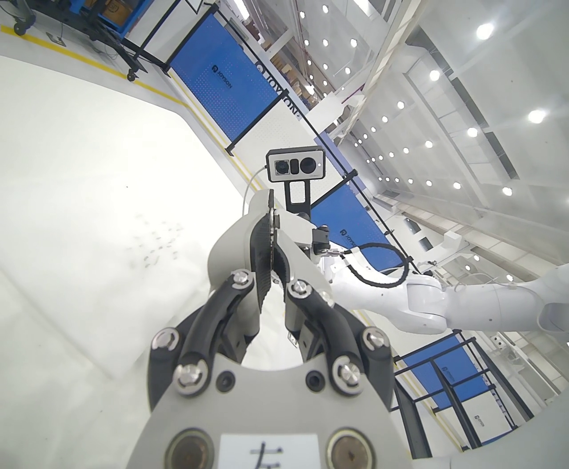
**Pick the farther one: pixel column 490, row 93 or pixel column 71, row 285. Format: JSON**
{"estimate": "pixel column 490, row 93"}

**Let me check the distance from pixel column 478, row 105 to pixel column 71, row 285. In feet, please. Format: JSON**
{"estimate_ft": 17.9}

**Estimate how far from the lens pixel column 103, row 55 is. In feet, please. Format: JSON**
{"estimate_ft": 6.1}

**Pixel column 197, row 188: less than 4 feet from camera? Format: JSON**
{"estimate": true}

